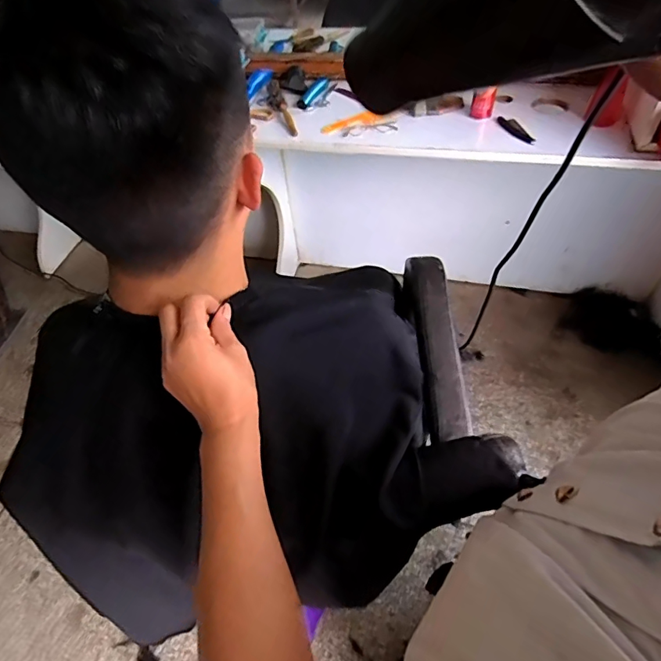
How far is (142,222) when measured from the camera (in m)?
0.331

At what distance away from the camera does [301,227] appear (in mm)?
1781

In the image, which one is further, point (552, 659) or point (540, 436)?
point (540, 436)

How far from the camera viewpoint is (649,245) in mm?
1511

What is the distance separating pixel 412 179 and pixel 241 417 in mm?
1329

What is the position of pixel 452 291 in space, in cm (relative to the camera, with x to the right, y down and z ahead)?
(45.6, -14.8, 175.8)

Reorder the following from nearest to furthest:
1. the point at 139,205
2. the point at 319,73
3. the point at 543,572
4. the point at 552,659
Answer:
the point at 552,659 < the point at 543,572 < the point at 139,205 < the point at 319,73

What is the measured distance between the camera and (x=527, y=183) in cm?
142.2

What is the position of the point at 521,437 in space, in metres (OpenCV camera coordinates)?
(0.565, 0.314, 1.408)

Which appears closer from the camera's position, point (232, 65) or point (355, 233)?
point (232, 65)

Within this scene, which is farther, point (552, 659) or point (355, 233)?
point (355, 233)

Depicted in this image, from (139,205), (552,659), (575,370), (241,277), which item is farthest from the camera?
(575,370)

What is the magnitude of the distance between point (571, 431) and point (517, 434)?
157 mm

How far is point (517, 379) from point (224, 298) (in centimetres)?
134.4

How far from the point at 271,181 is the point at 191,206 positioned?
1369 millimetres

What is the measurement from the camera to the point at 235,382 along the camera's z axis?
37.3cm

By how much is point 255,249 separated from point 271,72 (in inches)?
26.12

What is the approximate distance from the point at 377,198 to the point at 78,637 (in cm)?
156.4

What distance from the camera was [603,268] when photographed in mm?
1614

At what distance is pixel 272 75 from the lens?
1322 millimetres

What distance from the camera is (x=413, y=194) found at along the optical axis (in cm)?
158.6

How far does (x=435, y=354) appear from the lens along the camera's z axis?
82.4cm

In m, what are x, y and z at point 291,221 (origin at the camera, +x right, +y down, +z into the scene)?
(-0.149, -0.417, 1.754)
